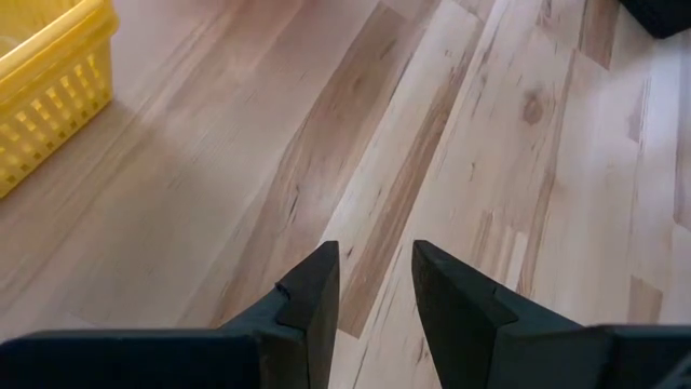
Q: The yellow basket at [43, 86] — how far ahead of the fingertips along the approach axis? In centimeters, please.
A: Around 4.1 cm to go.
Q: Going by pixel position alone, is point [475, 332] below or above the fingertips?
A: Point [475, 332] appears below the fingertips in the picture.
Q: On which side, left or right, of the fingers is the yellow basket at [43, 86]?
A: From what I can see, left.
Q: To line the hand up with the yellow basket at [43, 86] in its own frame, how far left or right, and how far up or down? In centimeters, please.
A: Shift 12.6 cm left and 5.0 cm up.
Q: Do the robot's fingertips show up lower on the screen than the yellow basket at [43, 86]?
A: Yes.
